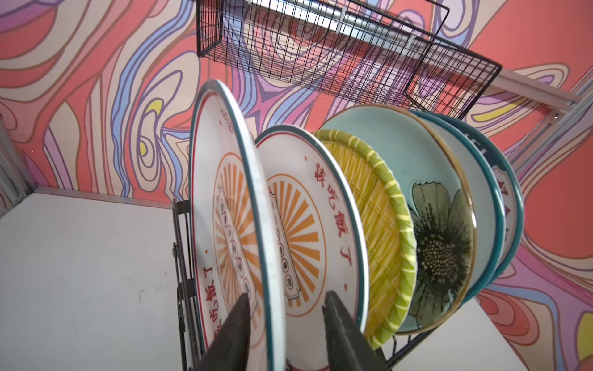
Question: Forward distance along the approach axis, fingertips to the dish rack located at (338, 48)?
Answer: 41.0 centimetres

Question: Quick one: lateral offset from the jaws to the white sunburst plate located at (320, 235)?
Answer: 2.6 centimetres to the right

Question: how much sideways and how much vertical for the gripper to target the dish rack located at (338, 48)
Answer: 11.1 centimetres to the right; 12.9 centimetres up

